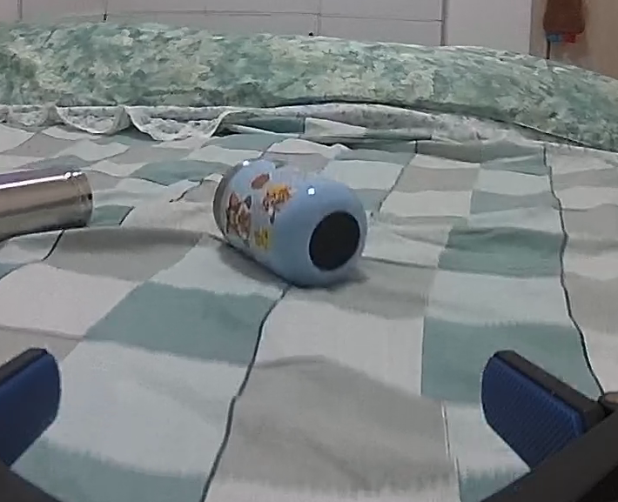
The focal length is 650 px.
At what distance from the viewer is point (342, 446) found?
0.894ft

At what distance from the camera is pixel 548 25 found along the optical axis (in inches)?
78.07

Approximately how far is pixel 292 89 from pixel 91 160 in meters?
0.38

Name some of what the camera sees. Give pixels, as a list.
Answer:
- bed (489, 341)

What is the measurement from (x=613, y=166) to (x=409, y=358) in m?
0.64

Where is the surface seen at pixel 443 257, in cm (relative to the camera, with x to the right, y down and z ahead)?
(11.0, 0.6, 52.5)

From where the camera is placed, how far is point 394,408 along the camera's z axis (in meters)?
0.30

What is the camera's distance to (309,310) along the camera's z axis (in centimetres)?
42.3

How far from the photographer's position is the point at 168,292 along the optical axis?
0.44 metres

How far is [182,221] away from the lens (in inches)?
23.04

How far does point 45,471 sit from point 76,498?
0.074 feet

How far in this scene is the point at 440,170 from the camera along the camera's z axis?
853 mm

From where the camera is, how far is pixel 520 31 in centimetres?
204.1

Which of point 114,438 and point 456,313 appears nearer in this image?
point 114,438

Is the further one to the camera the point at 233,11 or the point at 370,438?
the point at 233,11

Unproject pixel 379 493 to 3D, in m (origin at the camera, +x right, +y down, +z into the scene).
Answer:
(0.028, 0.096, 0.242)

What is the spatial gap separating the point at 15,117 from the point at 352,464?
1001 mm

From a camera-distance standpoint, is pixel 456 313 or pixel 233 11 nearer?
pixel 456 313
